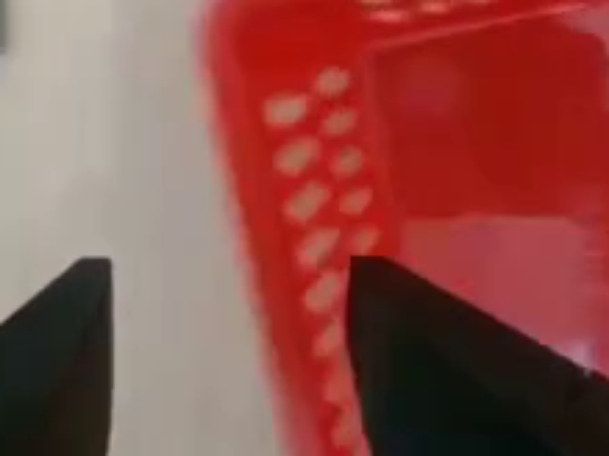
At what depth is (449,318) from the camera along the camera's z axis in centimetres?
9.1

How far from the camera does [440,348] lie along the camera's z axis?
8.4 centimetres

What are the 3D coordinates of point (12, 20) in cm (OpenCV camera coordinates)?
(-6.0, -4.3, 17.7)

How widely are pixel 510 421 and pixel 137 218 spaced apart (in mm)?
123

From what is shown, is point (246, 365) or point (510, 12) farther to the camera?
point (246, 365)

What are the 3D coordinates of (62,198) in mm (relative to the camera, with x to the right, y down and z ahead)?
(-51, -6, 186)

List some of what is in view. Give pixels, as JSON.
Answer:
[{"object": "end wall", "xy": [276, 273]}]

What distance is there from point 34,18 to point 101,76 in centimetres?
1.9

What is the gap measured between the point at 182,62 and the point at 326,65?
31 millimetres

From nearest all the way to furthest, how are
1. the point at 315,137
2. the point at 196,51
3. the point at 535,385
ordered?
the point at 535,385
the point at 315,137
the point at 196,51

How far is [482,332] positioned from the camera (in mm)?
88

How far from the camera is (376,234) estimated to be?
0.175m

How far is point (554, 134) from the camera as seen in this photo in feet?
0.554

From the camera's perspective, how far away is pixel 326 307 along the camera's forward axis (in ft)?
0.482

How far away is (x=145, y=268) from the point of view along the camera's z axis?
188 mm

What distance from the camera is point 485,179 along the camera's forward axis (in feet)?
0.567

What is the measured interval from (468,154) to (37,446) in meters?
0.123

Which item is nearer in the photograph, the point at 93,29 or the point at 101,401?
the point at 101,401
